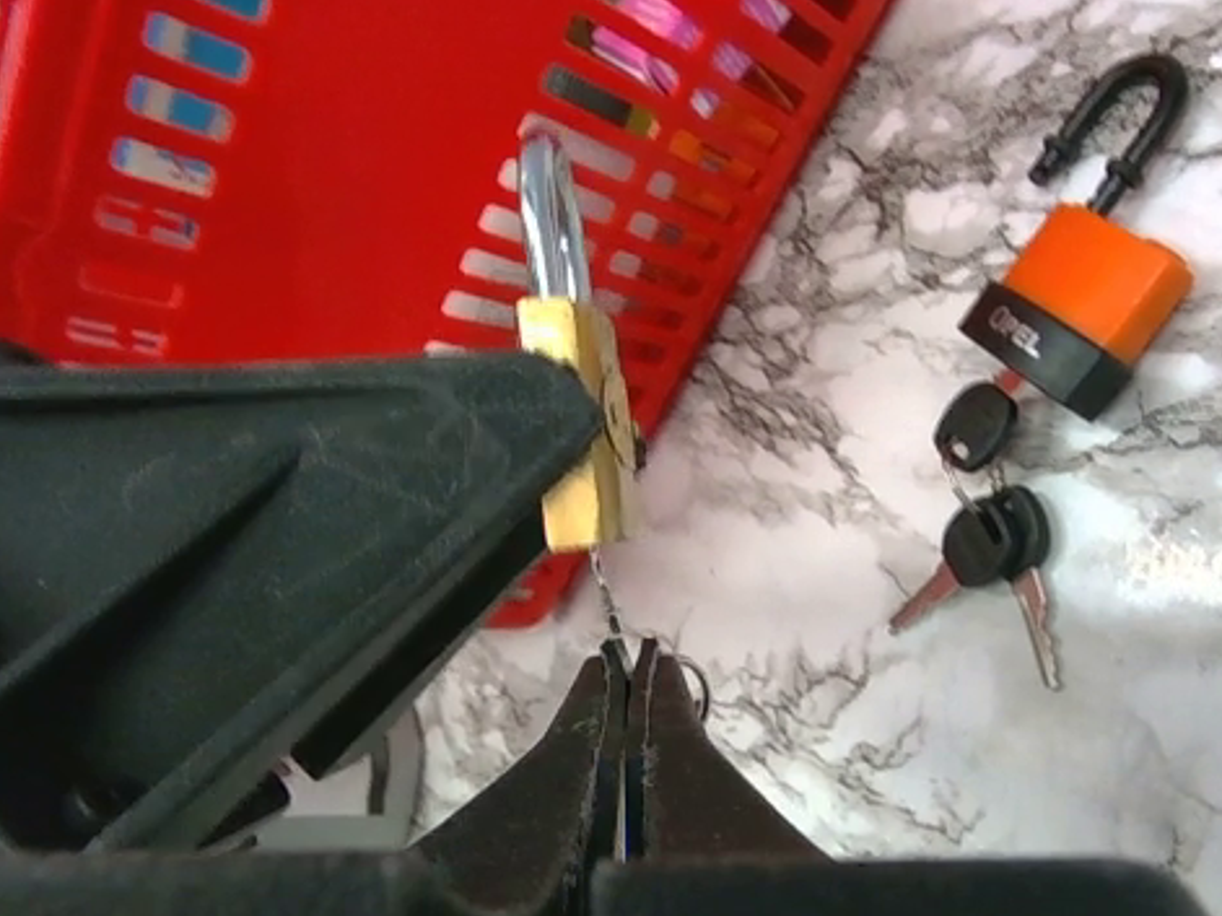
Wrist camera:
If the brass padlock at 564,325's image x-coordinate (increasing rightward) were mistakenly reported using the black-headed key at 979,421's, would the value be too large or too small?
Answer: too large
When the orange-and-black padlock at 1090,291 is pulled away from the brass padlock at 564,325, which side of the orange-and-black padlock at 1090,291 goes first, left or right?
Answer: right
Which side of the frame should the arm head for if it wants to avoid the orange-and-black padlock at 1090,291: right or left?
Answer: left
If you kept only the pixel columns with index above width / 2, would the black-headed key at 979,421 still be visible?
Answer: yes
